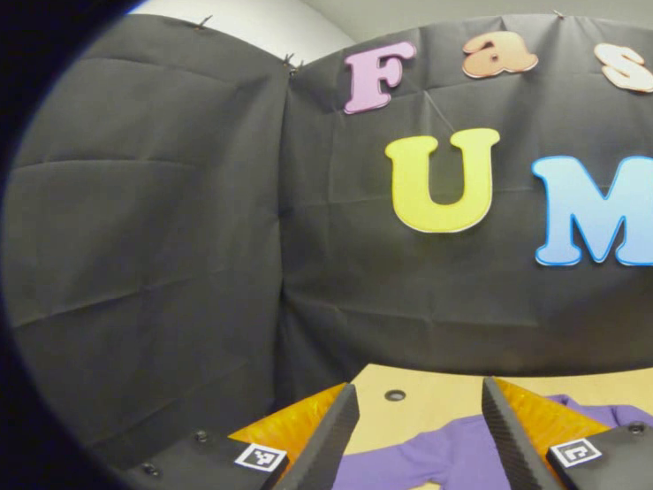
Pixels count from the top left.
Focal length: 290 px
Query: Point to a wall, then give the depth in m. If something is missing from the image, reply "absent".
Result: <206, 223>, 0.954 m
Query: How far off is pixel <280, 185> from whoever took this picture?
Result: About 1.248 m.
